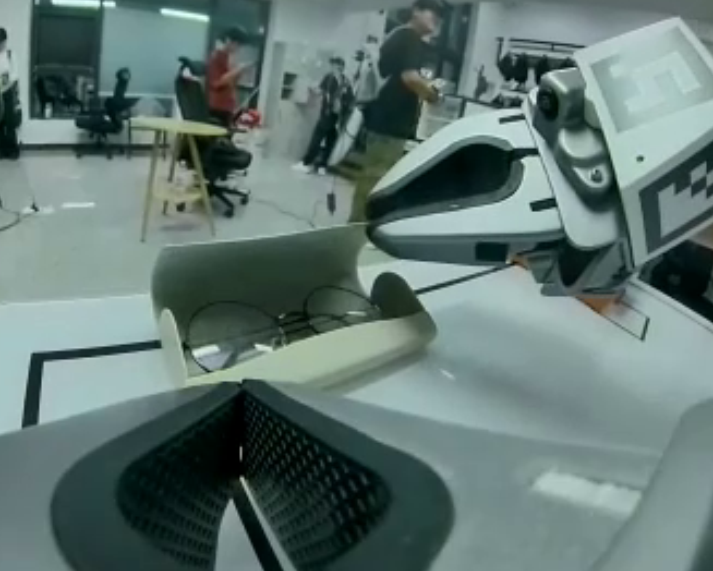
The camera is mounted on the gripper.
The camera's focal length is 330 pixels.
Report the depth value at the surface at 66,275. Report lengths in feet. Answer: 3.9 ft.
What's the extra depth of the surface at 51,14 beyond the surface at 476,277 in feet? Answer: 5.0 ft.
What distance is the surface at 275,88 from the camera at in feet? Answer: 13.6 ft.
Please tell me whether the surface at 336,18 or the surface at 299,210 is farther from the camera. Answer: The surface at 336,18.
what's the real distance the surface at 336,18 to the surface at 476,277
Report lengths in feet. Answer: 19.8 ft.
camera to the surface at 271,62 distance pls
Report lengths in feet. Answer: 13.3 ft.
